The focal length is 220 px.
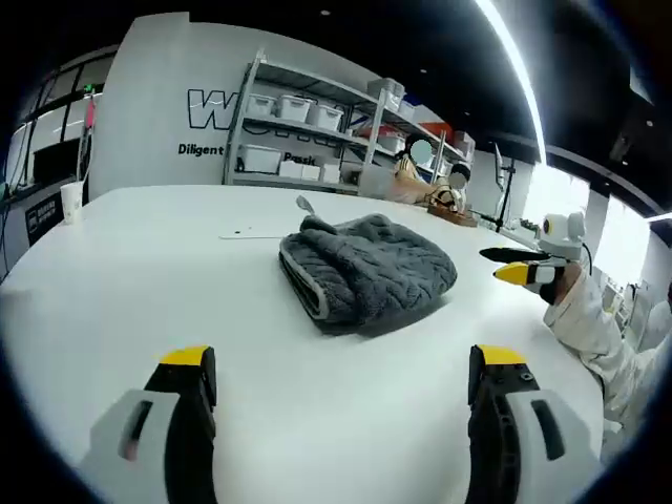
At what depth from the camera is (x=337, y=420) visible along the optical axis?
0.341 feet

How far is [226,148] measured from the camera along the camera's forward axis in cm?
205.6

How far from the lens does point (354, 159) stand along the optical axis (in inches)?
120.49

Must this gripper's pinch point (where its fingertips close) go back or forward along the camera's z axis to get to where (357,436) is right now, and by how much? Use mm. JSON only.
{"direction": "back", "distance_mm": 29}

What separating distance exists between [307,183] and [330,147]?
87.2 centimetres

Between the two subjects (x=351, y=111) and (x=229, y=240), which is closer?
(x=229, y=240)

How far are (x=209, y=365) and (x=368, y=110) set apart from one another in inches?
131.71

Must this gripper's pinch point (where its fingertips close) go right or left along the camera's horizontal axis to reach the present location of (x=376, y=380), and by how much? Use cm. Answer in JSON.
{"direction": "right", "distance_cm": 2.9}

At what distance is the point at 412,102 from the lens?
10.956 feet

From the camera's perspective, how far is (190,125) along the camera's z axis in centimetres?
168.3

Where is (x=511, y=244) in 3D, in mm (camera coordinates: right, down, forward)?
(1123, -55, 1135)

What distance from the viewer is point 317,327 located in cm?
18.4

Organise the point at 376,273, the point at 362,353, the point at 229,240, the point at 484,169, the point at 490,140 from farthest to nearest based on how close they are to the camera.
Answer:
the point at 484,169 > the point at 490,140 > the point at 229,240 > the point at 376,273 > the point at 362,353

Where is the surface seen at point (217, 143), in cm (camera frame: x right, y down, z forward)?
(-134.9, -120.5, 196.8)

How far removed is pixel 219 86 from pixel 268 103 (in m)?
0.734

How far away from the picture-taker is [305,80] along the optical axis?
181.0cm

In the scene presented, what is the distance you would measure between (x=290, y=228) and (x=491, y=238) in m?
1.134

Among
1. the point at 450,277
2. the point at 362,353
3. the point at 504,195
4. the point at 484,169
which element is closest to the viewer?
the point at 362,353

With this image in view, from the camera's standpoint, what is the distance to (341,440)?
3.58 inches

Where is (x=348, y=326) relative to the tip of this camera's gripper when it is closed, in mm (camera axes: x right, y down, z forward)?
(10, 16, 70)

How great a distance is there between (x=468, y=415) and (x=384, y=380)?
0.239ft

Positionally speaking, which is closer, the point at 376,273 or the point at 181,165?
the point at 376,273

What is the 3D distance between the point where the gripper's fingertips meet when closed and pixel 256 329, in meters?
0.077

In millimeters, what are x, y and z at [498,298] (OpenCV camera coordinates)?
(275, 80, 310)

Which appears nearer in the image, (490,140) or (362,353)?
(362,353)

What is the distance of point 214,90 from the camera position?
1.645 metres

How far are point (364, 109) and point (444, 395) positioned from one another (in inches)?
131.34
